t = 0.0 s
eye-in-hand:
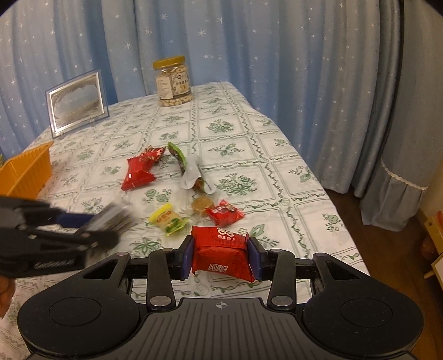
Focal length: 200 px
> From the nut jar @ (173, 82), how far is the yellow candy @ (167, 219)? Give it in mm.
436 millimetres
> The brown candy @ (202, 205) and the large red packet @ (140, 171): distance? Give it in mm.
107 millimetres
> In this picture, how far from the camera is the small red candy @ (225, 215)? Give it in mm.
206 millimetres
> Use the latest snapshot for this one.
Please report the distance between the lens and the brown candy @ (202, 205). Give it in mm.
223 millimetres
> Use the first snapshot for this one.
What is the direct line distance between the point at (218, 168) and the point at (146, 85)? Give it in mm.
650 millimetres
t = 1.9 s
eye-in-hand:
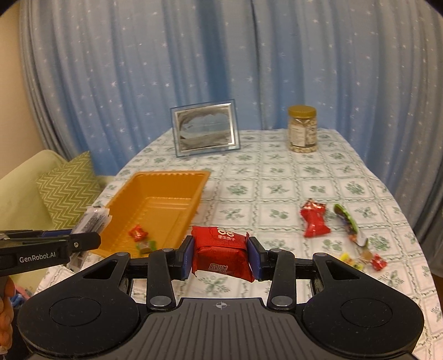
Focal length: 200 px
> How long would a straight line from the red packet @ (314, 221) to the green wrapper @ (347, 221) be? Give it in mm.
69 millimetres
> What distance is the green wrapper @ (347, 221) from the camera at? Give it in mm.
337 millimetres
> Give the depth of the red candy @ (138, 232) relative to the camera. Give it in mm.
403 millimetres
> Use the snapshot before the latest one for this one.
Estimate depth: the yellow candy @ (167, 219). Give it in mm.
217 millimetres
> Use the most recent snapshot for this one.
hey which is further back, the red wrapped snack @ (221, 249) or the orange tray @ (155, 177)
The orange tray
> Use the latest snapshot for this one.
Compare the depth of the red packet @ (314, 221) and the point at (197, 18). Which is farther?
The point at (197, 18)
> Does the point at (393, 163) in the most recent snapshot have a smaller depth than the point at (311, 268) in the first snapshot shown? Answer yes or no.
No
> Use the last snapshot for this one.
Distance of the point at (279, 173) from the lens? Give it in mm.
544 millimetres
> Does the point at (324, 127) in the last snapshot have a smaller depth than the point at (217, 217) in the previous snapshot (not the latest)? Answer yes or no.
No
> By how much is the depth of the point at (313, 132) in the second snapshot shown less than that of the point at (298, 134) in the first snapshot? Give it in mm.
318 millimetres
